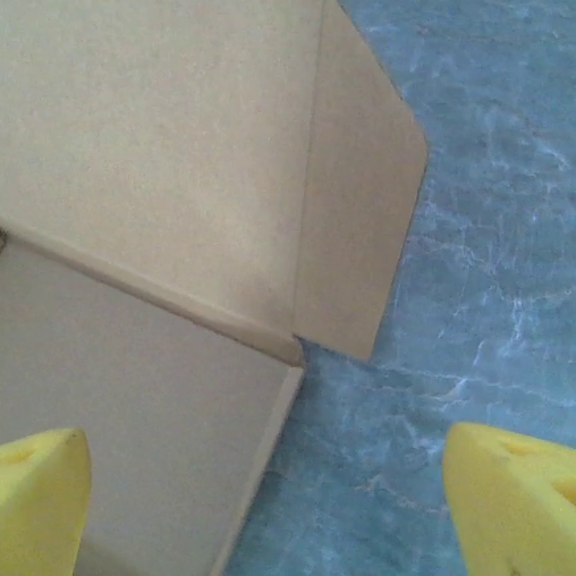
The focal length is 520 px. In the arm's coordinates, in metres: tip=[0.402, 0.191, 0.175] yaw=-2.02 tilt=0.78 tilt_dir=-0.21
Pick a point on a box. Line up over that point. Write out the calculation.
Box: pixel (181, 145)
Where the gripper would land: (340, 428)
Offset right in the picture: about -0.038 m
Offset up in the picture: about 0.090 m
Picture right, in the arm's axes = (cos(yaw), sin(yaw)) = (cos(-2.02), sin(-2.02)) = (-0.434, -0.901)
Picture up, in the arm's axes = (-sin(yaw), cos(yaw)) = (0.901, -0.434)
Move = offset right * picture right + offset up * picture up = -0.038 * (-0.434, -0.901) + 0.090 * (0.901, -0.434) = (0.098, -0.005) m
Target = tip + move = (0.402, 0.191) + (0.098, -0.005) = (0.500, 0.186) m
Length of the move = sqrt(0.098^2 + (-0.005)^2) = 0.098 m
Lined up already (within 0.02 m)? 0.098 >= 0.02, so no
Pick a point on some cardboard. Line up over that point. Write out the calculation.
Cardboard: pixel (114, 94)
Where the gripper would land: (340, 428)
Offset right in the picture: about -0.058 m
Offset up in the picture: about 0.107 m
Picture right, in the arm's axes = (cos(yaw), sin(yaw)) = (cos(-2.02), sin(-2.02)) = (-0.434, -0.901)
Picture up, in the arm's axes = (-sin(yaw), cos(yaw)) = (0.901, -0.434)
Move = offset right * picture right + offset up * picture up = -0.058 * (-0.434, -0.901) + 0.107 * (0.901, -0.434) = (0.122, 0.006) m
Target = tip + move = (0.402, 0.191) + (0.122, 0.006) = (0.524, 0.197) m
Length of the move = sqrt(0.122^2 + 0.006^2) = 0.122 m
Lined up already (within 0.02 m)? 0.122 >= 0.02, so no
